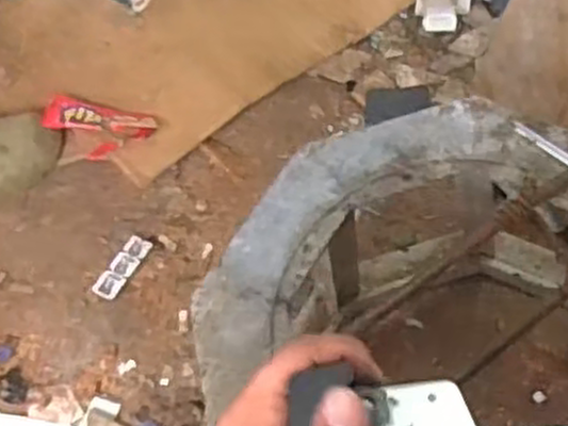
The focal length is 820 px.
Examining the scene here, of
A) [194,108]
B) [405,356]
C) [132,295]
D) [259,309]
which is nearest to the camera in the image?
[259,309]

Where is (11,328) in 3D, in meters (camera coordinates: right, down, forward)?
(-0.337, 0.143, 1.120)

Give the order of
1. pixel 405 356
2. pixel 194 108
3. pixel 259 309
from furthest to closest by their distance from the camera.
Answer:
pixel 194 108
pixel 405 356
pixel 259 309

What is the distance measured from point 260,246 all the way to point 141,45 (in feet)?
2.228

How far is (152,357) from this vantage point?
3.497ft

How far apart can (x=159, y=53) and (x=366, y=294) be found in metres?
0.513

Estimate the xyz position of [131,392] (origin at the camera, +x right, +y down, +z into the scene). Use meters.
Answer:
(-0.177, 0.214, 1.046)

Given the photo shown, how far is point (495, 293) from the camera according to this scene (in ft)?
3.257

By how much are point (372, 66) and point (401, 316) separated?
437 mm

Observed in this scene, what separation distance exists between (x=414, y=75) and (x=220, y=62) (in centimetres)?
29.6

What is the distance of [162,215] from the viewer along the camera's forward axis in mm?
1171

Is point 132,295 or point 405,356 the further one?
point 132,295

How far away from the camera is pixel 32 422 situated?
1.043 m

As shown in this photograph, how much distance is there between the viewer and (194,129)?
1211 mm

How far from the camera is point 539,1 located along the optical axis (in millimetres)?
1032

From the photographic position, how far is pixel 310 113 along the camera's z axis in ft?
4.015

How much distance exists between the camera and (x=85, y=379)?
1066 millimetres

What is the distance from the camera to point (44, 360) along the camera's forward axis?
1.091 metres

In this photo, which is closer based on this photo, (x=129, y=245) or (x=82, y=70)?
(x=129, y=245)

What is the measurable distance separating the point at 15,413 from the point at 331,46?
2.190 feet

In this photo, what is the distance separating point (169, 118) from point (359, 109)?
276 mm

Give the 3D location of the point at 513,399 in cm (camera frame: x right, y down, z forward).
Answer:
(25.9, 21.3, 91.4)

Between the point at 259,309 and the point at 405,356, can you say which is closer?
the point at 259,309
